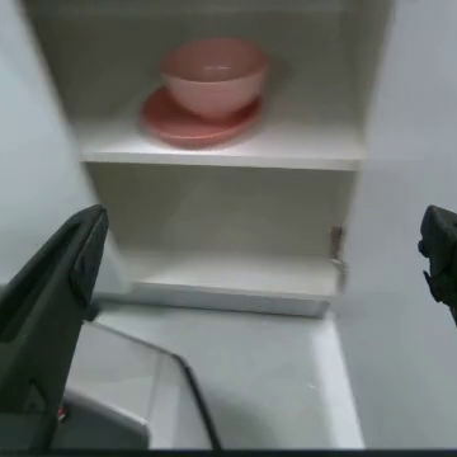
**Question:** Estimate the bowl located at (213, 69)'s real width, not how big it looks in the image. [cm] Digits only.
**Answer:** 12.4

